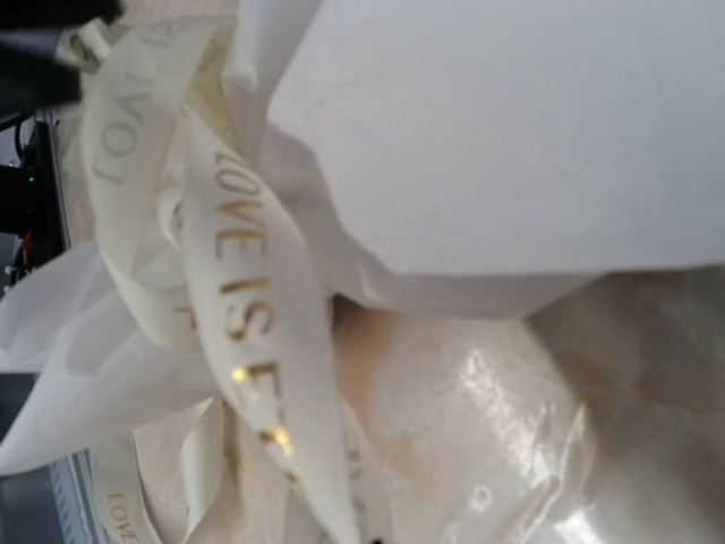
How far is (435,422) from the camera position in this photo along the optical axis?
157 mm

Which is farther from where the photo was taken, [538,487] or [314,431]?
[538,487]

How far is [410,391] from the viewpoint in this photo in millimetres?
165

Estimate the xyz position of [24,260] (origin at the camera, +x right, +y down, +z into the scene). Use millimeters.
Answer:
(-320, -12, 511)

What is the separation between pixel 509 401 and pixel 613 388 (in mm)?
28

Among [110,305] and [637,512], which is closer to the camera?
[637,512]

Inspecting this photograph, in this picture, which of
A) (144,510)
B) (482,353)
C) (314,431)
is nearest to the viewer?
(314,431)

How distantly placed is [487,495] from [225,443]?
12.8cm

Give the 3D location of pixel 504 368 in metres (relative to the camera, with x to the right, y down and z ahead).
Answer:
(0.038, 0.024, 0.143)

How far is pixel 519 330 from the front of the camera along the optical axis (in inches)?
5.57

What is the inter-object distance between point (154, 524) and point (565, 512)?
0.231 metres

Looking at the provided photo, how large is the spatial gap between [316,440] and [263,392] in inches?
0.45

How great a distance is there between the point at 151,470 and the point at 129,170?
21.2cm

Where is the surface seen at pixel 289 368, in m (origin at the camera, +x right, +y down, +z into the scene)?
(-0.011, 0.016, 0.093)

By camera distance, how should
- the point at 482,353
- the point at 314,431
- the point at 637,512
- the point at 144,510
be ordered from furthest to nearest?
1. the point at 144,510
2. the point at 482,353
3. the point at 637,512
4. the point at 314,431

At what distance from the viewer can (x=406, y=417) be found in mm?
165

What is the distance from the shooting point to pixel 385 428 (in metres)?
0.170

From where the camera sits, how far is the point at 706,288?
109 mm

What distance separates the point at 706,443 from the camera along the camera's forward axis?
0.106 metres

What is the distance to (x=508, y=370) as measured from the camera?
5.61 inches

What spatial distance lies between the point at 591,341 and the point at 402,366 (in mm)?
59

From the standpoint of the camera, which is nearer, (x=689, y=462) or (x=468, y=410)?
(x=689, y=462)

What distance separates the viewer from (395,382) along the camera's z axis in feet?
0.555
